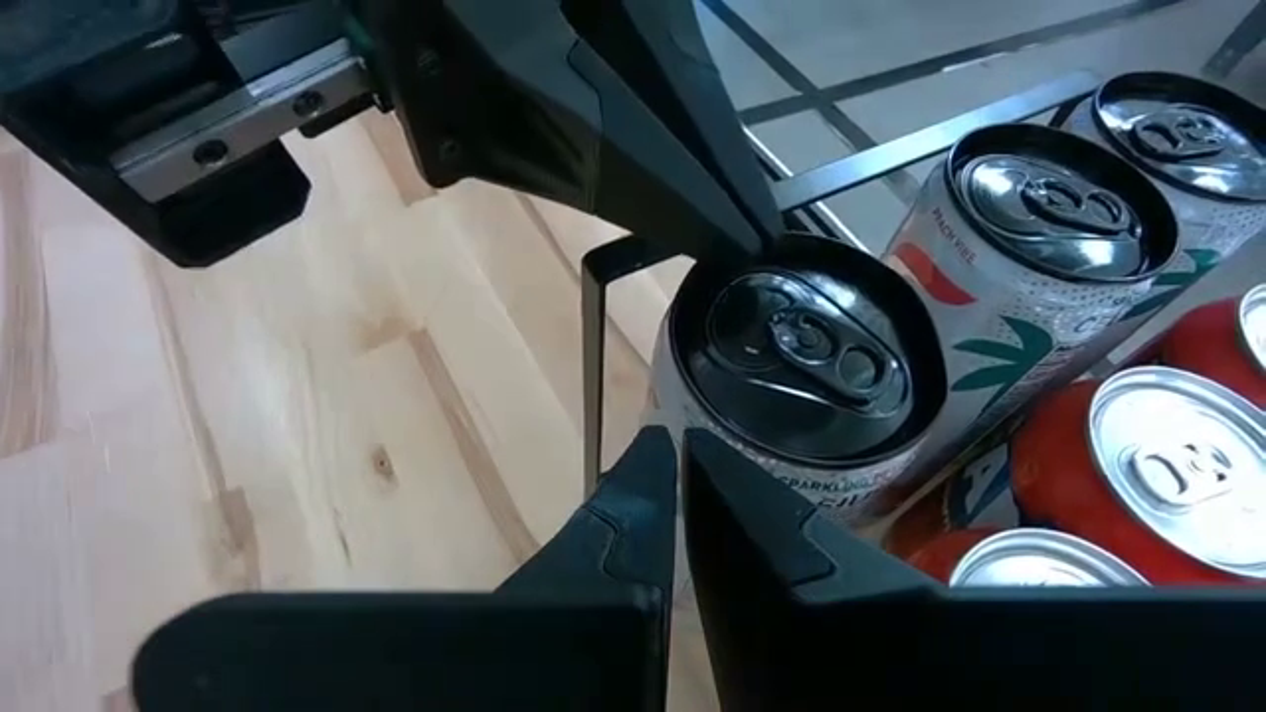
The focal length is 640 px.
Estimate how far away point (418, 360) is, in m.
0.345
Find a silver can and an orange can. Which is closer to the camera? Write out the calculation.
Silver can: pixel (1035, 240), depth ≈ 14.5 cm
Orange can: pixel (1215, 339), depth ≈ 18.2 cm
Depths: 14.5 < 18.2
Closer to the camera: silver can
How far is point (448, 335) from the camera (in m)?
0.355
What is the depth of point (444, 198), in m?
0.414
